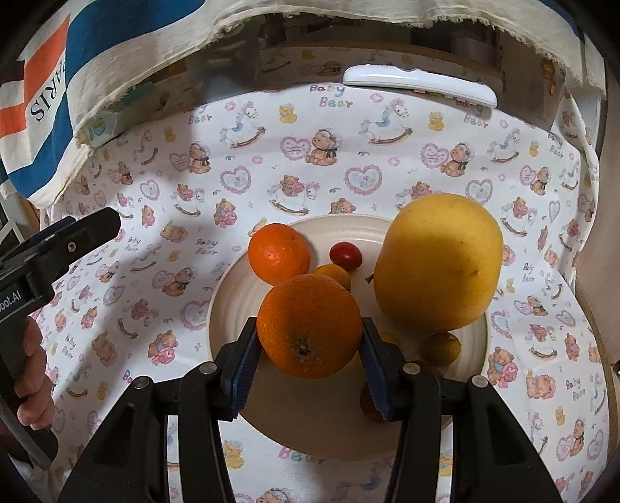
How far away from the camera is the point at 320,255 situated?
0.208 meters

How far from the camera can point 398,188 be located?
21.6cm

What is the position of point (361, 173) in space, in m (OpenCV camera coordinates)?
(0.049, -0.084, 0.213)

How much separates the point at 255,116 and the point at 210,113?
47mm

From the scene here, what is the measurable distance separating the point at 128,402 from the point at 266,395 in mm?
90

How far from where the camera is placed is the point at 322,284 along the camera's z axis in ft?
0.333

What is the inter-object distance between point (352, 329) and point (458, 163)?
0.654 ft

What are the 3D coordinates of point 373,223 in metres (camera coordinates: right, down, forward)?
(0.058, -0.035, 0.212)

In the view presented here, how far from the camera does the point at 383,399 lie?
64mm

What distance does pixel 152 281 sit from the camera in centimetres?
21.3

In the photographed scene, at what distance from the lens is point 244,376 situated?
77mm

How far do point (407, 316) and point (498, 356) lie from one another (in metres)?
0.099

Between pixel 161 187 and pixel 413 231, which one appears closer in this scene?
pixel 413 231

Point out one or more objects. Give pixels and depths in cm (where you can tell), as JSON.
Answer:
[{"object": "big yellow pear-shaped fruit", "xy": [437, 262], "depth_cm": 10.3}, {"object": "smaller orange mandarin", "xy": [279, 253], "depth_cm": 16.7}, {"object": "small red cherry tomato", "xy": [345, 255], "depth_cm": 19.1}, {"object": "white remote control", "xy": [419, 85], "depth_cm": 13.9}, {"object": "small yellow-orange kumquat", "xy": [333, 273]}, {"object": "wide cream ceramic bowl", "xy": [232, 294], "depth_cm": 17.1}]

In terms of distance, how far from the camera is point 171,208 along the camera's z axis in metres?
0.266

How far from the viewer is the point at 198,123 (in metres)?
0.189

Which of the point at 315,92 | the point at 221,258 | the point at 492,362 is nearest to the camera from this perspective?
the point at 492,362

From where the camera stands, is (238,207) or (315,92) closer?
(315,92)
